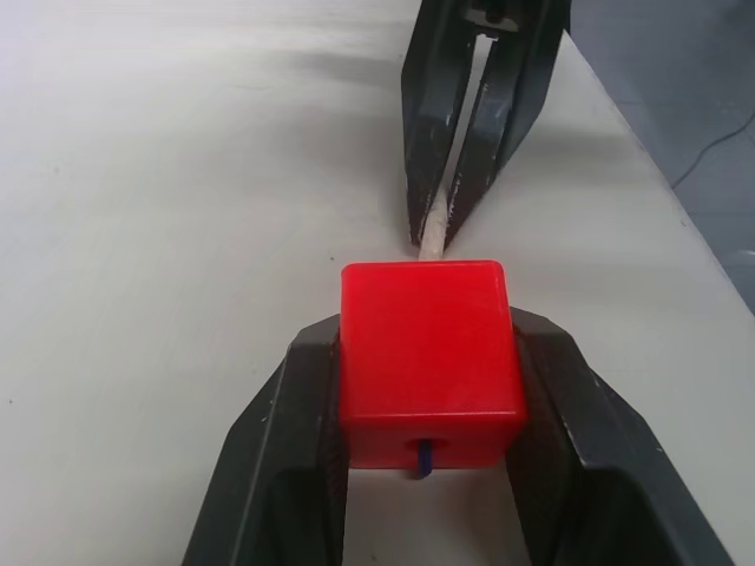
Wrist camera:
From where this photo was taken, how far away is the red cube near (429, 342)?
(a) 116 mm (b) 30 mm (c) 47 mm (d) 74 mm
d
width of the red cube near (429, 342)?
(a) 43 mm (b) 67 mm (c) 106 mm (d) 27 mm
d
